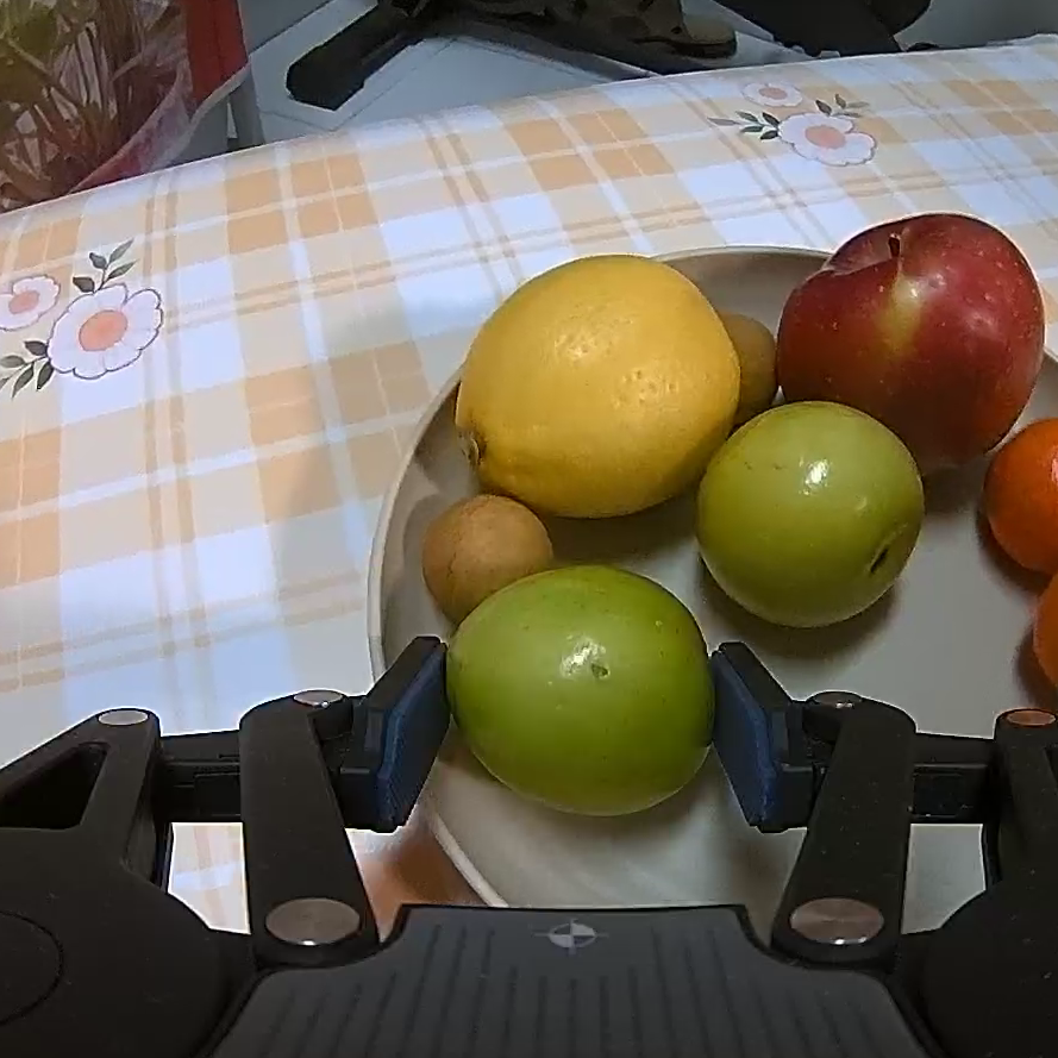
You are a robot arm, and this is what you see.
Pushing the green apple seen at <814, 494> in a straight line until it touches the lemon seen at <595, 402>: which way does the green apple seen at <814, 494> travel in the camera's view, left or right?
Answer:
Left
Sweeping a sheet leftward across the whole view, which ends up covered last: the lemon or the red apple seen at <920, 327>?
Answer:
The lemon
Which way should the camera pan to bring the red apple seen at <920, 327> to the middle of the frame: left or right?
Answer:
Right
